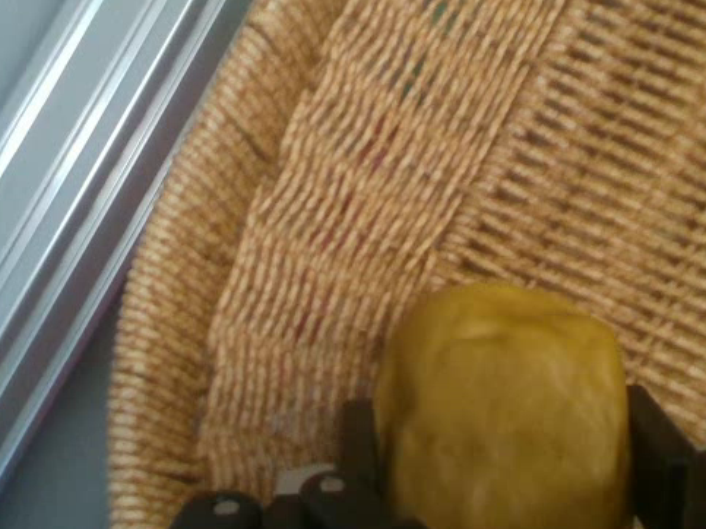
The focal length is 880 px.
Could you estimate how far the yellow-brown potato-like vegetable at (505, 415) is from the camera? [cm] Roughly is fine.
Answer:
Its depth is about 16cm.
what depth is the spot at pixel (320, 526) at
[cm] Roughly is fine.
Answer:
The depth is 13cm.
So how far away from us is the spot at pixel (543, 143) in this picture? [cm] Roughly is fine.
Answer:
I'd say 23cm.
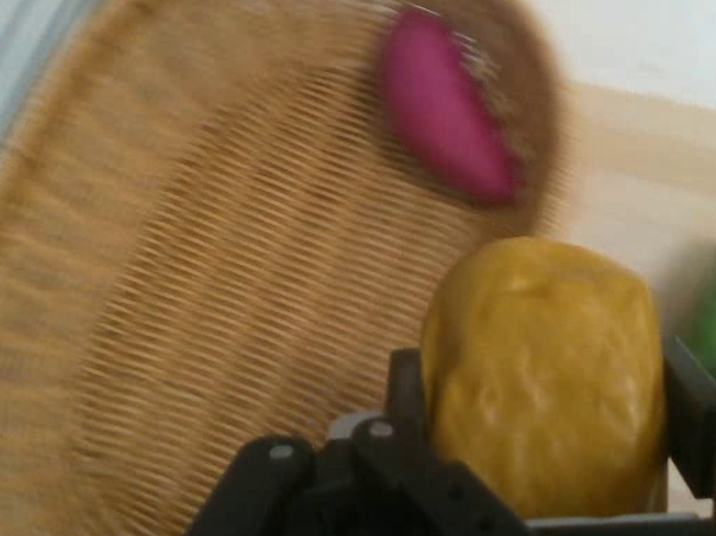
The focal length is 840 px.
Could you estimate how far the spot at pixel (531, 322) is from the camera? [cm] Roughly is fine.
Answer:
Its depth is about 16cm.
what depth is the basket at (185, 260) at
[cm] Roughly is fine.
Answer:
The depth is 44cm.
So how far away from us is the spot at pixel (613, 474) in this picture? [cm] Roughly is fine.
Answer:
I'd say 15cm.
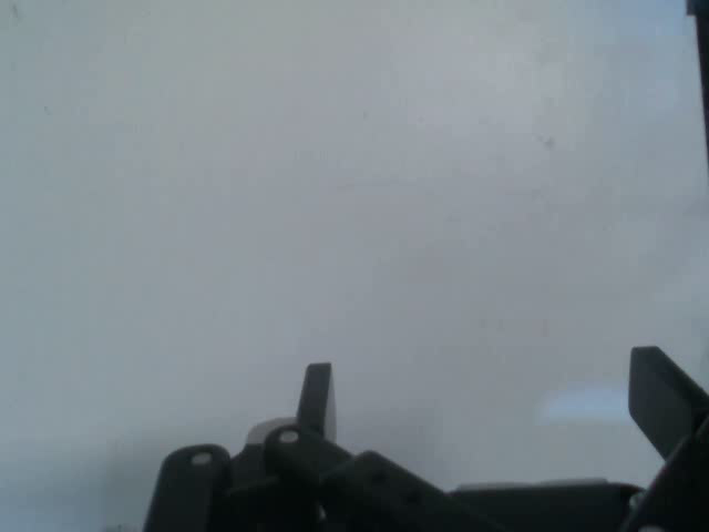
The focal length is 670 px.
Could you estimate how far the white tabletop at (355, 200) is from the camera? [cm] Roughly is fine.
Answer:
Its depth is about 32cm.
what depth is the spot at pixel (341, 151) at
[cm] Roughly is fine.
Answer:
The depth is 32cm.
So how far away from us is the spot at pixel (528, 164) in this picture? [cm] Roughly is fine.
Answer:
I'd say 33cm.
